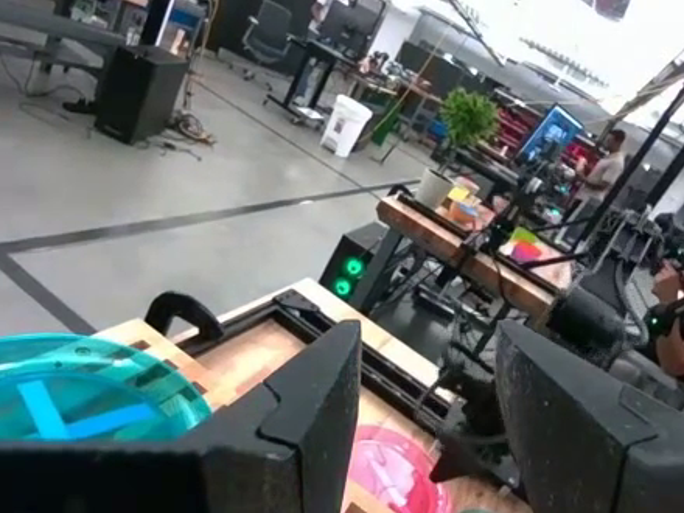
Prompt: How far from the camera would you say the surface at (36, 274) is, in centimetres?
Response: 197.2

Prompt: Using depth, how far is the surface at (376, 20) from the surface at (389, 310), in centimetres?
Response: 382.2

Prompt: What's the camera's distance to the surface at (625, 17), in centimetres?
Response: 445.5

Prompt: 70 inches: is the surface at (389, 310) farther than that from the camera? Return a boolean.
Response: true

